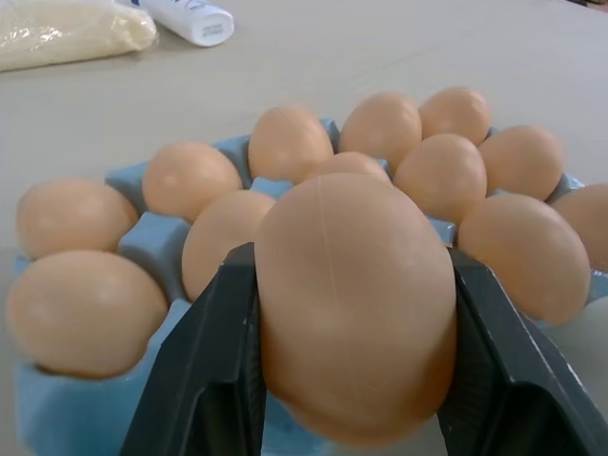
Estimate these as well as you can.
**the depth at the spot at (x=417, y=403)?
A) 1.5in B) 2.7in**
B)

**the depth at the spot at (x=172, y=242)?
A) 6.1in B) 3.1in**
A)

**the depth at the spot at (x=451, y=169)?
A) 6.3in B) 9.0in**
A)

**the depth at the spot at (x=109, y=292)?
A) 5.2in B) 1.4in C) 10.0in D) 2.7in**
A)

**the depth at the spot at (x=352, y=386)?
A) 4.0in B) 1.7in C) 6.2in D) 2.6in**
D)

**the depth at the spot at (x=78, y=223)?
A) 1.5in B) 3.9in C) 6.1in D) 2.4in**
C)

